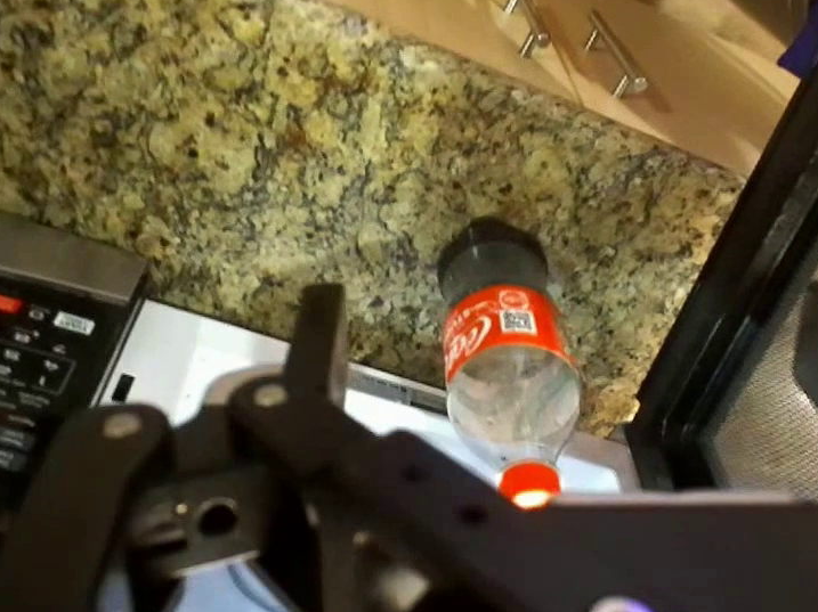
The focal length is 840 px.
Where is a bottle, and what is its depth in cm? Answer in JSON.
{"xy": [508, 357], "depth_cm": 44.3}
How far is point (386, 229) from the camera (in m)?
0.561
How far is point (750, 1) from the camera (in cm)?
83.0
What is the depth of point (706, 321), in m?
0.542
